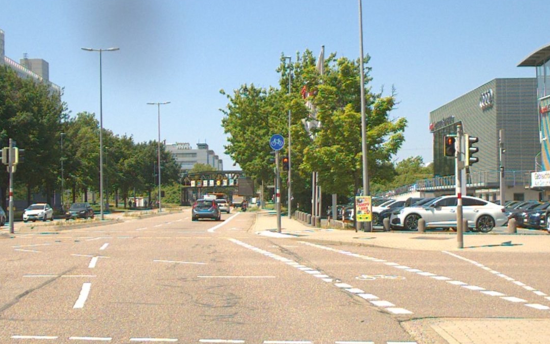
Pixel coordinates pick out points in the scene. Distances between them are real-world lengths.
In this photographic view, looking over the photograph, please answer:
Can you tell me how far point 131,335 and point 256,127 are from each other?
5506 centimetres

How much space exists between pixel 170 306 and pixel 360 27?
68.9 feet

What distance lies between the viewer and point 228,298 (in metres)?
11.9

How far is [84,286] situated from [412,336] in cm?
619

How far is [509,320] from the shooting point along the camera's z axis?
973 centimetres

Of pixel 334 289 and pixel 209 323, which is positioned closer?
pixel 209 323

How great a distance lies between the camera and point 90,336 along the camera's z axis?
8711 millimetres

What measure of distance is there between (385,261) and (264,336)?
941 cm

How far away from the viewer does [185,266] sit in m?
16.8

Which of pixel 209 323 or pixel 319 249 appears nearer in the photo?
pixel 209 323

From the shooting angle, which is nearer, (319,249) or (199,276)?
(199,276)

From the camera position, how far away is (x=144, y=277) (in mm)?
14621

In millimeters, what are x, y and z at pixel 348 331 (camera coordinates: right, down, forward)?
(818, 1683, 9136)

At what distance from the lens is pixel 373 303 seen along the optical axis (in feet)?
36.7

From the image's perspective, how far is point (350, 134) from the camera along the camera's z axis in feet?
107

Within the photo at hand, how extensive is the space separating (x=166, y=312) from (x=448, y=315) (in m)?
3.51

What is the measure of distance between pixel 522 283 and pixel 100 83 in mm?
40815

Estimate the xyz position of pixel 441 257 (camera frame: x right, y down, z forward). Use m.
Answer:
(3.88, 1.88, 19.19)

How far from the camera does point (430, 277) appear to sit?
1451 centimetres

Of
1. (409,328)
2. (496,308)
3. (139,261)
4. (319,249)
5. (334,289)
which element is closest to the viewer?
(409,328)

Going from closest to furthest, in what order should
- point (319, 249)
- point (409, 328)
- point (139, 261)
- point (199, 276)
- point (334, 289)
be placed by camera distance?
1. point (409, 328)
2. point (334, 289)
3. point (199, 276)
4. point (139, 261)
5. point (319, 249)

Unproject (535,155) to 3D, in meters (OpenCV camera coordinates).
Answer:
(23.85, -1.49, 75.67)

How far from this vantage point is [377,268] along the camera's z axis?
1609cm
